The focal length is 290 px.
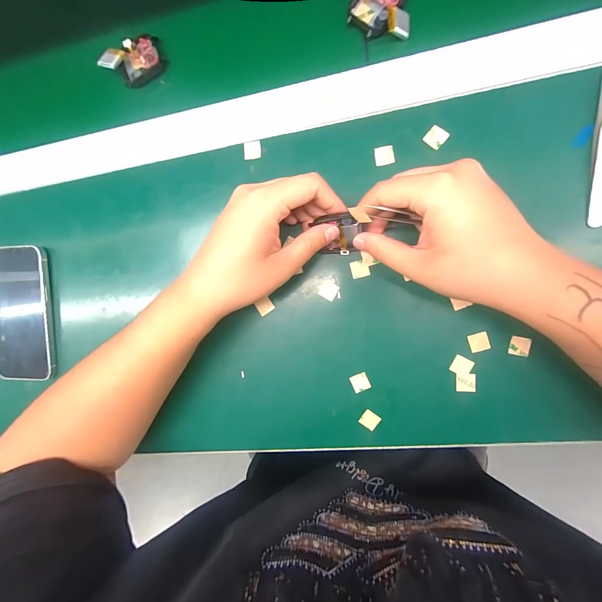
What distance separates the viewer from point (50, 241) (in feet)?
1.036

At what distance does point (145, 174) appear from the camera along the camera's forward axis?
0.284 meters

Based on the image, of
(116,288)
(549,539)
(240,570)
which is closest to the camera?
(240,570)

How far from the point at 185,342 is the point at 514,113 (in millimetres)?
325

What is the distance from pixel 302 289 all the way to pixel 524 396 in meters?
0.211

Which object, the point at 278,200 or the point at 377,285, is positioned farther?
the point at 377,285

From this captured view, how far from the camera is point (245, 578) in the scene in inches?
6.65

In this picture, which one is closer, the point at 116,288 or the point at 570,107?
the point at 570,107

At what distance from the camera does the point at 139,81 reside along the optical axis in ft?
0.939

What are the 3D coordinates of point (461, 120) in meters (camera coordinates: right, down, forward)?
(0.133, -0.150, 0.241)

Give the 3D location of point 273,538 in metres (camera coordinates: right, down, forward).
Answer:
(-0.019, 0.163, 0.199)

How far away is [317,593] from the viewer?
0.164 meters

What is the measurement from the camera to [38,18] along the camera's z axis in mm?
1143

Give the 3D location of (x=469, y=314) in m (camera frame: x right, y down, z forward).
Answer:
(0.144, 0.012, 0.248)

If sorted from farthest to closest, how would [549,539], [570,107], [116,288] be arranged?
[116,288] > [570,107] > [549,539]

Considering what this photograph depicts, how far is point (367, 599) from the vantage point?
166 millimetres

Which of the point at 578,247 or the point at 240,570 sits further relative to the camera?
the point at 578,247

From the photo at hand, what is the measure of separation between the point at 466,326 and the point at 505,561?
0.508 ft

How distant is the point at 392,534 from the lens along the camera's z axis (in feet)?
0.716

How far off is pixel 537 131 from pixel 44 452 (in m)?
0.473

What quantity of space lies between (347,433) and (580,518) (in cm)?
78.6

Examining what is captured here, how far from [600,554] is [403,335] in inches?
6.94

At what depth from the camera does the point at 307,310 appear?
0.271 meters
